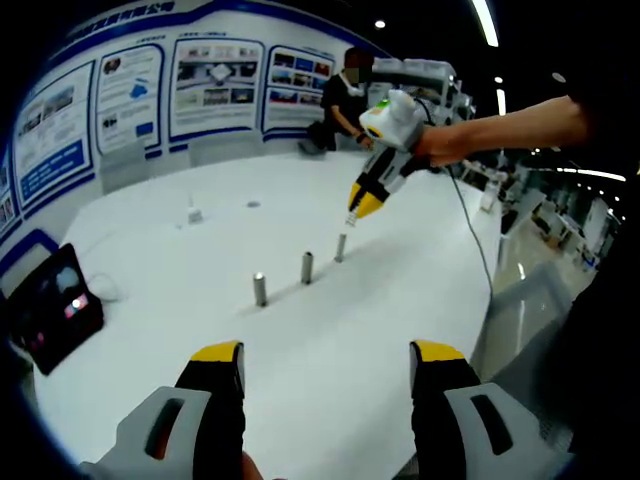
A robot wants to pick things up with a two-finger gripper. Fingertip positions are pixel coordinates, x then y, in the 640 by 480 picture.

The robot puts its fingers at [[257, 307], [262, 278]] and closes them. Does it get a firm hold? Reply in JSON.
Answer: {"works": true}

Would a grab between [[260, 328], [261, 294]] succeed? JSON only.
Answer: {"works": false, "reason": "finger_hits_object"}

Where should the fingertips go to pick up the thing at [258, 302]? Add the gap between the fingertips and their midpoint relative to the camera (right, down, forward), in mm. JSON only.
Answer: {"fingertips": [[240, 300], [279, 283]], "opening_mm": 62, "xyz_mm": [-85, 64, 276]}

